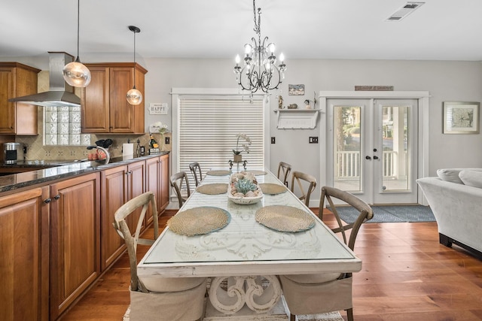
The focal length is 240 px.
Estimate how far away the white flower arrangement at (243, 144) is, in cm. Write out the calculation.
Endpoints: (240, 133), (240, 154)
Real size ≈ 35.4 cm
Apparent size = 154 - 133 = 21 px
Distance from the camera = focal length × real size / apparent size = 240 × 35.4 / 21 = 404.6 cm
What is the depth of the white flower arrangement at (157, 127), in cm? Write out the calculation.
Endpoints: (149, 128), (169, 129)
Real size ≈ 32.4 cm
Apparent size = √((169 - 149)² + (129 - 128)²) = 20 px
Distance from the camera = focal length × real size / apparent size = 240 × 32.4 / 20 = 388.8 cm
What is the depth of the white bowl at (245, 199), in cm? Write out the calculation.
Endpoints: (227, 195), (263, 195)
Real size ≈ 22.2 cm
Apparent size = 263 - 227 = 36 px
Distance from the camera = focal length × real size / apparent size = 240 × 22.2 / 36 = 148.0 cm
